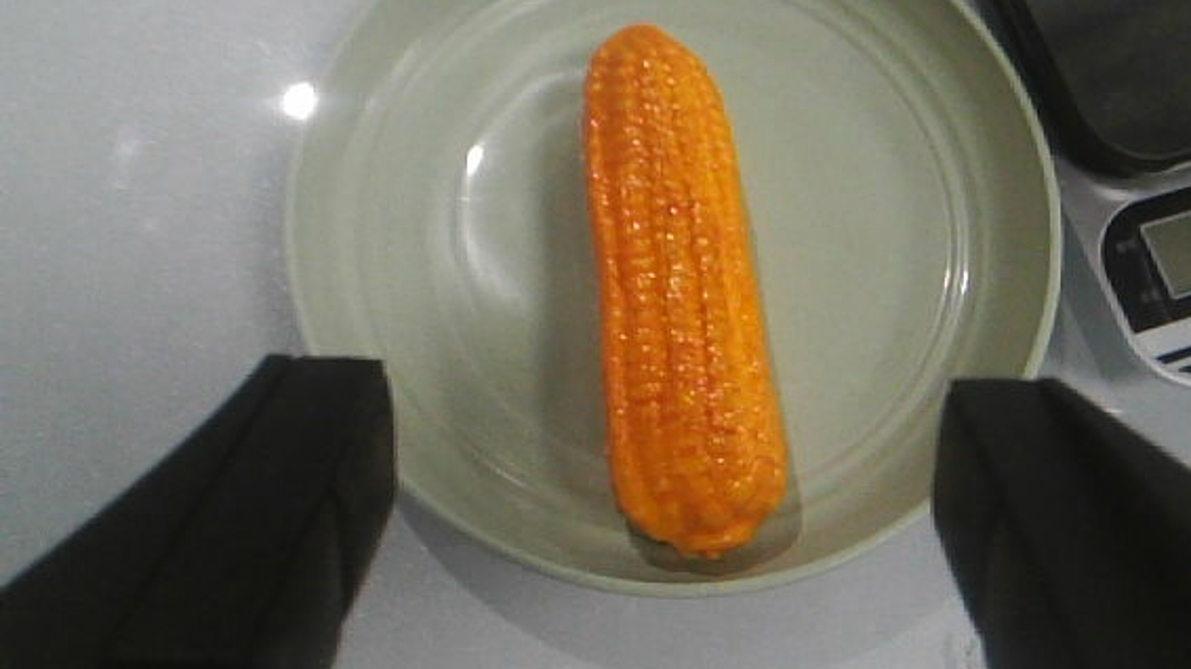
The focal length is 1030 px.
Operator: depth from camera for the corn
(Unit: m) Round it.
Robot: 0.23 m
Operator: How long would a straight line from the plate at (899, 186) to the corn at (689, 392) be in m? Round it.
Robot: 0.10 m
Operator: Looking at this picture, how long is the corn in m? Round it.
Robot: 0.13 m
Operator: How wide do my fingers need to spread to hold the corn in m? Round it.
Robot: 0.04 m
